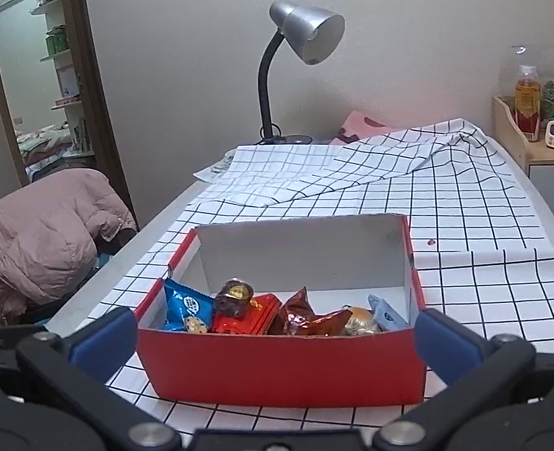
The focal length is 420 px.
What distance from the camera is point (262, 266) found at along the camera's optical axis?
573 mm

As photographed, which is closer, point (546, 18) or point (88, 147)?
point (546, 18)

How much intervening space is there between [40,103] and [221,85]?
3105mm

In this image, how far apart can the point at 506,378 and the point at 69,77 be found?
355.6 centimetres

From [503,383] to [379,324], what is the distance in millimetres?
357

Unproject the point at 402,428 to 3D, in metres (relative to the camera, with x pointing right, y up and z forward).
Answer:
(0.019, -0.031, 0.058)

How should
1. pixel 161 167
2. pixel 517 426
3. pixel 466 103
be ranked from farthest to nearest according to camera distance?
pixel 161 167 > pixel 466 103 > pixel 517 426

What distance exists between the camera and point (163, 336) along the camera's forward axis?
0.377 metres

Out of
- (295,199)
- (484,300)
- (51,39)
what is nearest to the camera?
(484,300)

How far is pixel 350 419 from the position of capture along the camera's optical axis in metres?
0.379

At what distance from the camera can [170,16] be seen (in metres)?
1.197

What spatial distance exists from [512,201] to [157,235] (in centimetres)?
67.6

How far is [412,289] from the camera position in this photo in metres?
0.402

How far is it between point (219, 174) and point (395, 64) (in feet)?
1.884

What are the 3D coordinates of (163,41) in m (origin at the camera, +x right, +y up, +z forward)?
(-0.362, 0.581, 1.240)

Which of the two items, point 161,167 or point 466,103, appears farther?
point 161,167

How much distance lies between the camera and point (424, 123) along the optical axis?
115.5cm

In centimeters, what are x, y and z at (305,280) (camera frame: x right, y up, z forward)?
(3.9, -7.3, 57.1)

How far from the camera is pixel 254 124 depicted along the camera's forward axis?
1293 mm

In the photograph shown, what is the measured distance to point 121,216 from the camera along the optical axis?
1.282 m

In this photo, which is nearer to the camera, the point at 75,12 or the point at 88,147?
the point at 75,12

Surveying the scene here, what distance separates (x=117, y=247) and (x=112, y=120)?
460 mm

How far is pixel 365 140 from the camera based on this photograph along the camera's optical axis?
1047 mm
